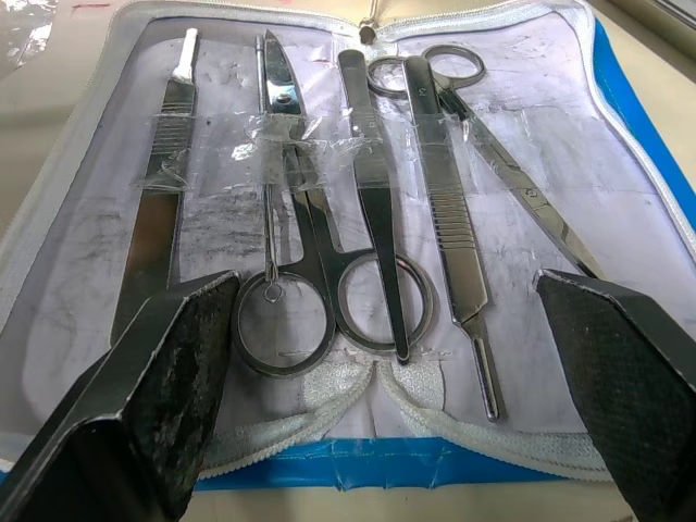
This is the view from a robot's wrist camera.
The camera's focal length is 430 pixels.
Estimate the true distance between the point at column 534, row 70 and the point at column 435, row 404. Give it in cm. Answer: Roughly 12.0cm in a straight line.
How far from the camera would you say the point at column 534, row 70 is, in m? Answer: Estimated at 0.145m.
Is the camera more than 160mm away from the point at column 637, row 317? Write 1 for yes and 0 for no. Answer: 0
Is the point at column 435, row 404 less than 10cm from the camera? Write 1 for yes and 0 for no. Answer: 1
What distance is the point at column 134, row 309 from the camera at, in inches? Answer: It's roughly 3.6in from the lens.
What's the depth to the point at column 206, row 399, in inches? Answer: Around 3.1in.
